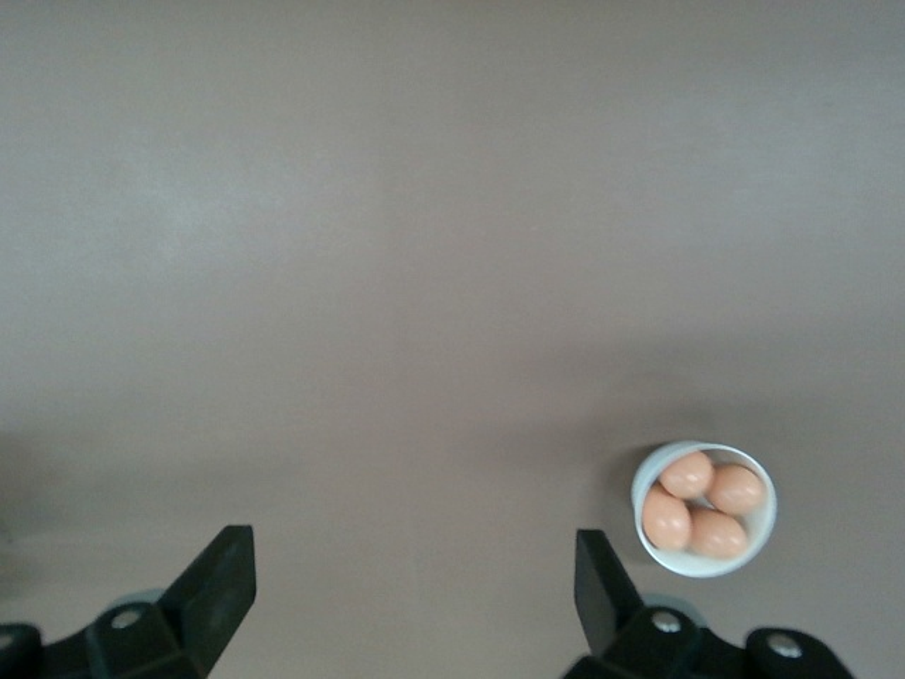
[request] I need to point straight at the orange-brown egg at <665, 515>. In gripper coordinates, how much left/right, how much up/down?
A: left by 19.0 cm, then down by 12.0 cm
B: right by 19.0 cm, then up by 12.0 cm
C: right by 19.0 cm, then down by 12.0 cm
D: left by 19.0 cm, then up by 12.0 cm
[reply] C
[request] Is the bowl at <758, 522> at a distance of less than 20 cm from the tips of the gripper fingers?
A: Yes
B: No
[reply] B
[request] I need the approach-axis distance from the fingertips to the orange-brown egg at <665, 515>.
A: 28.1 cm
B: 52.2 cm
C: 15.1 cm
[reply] A
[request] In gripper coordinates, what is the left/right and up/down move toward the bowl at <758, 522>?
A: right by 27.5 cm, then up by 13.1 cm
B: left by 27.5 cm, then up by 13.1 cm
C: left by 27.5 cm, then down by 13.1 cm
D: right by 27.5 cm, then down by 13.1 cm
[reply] D
